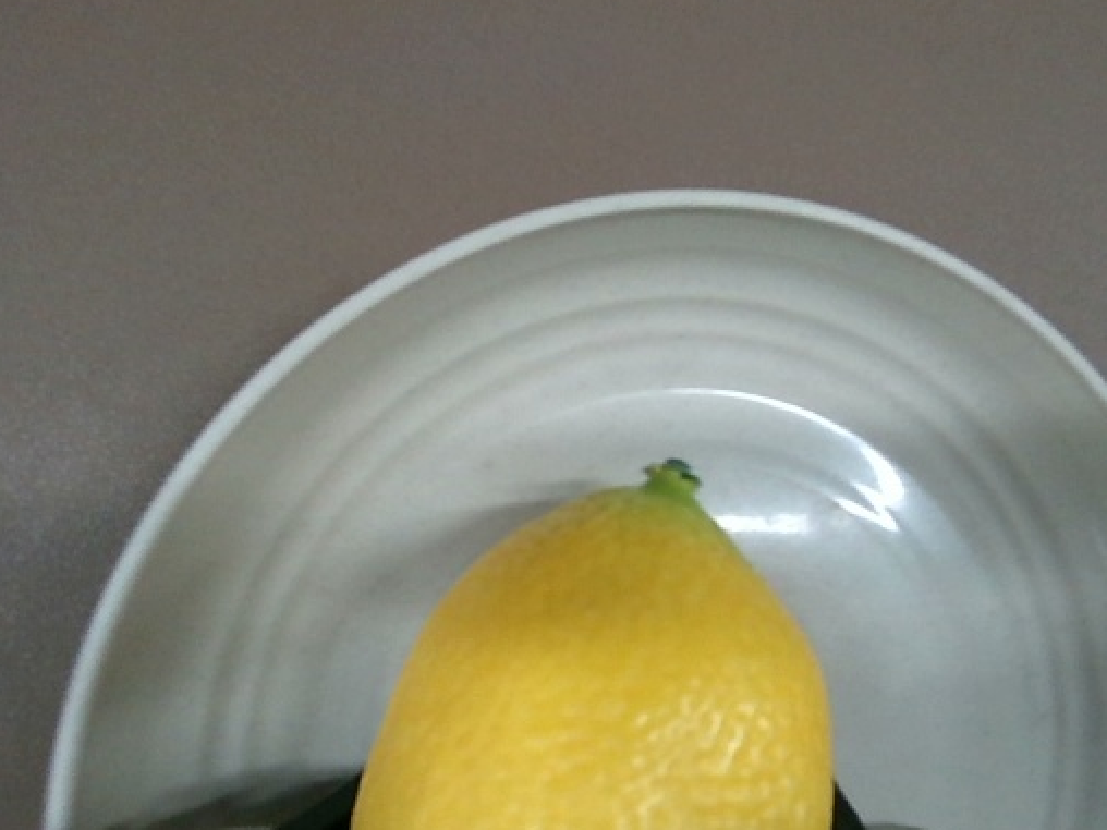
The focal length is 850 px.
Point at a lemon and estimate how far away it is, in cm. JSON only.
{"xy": [595, 796], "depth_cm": 9.1}
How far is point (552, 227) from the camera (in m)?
0.126
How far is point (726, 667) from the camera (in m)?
0.102
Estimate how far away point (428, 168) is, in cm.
15.1
